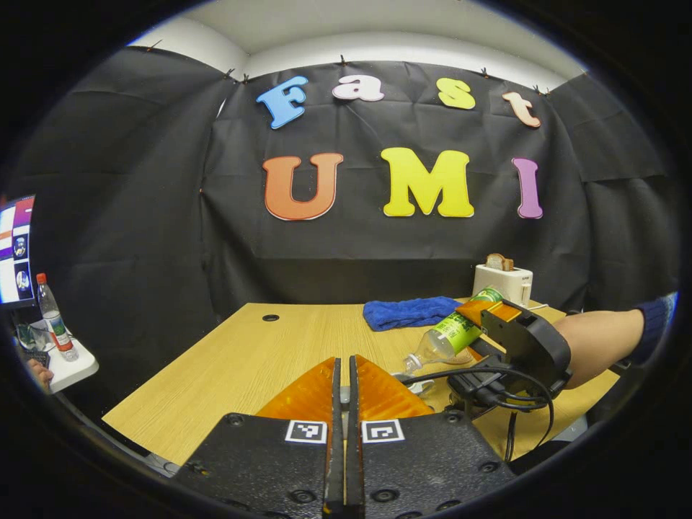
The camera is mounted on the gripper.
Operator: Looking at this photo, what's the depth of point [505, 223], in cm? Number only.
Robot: 72.0
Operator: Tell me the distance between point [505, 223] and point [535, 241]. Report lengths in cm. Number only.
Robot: 18.5
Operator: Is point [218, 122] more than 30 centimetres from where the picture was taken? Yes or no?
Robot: yes
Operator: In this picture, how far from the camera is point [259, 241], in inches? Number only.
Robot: 31.7
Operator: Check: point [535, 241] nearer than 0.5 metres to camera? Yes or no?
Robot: no
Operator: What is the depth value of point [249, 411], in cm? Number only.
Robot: 24.9
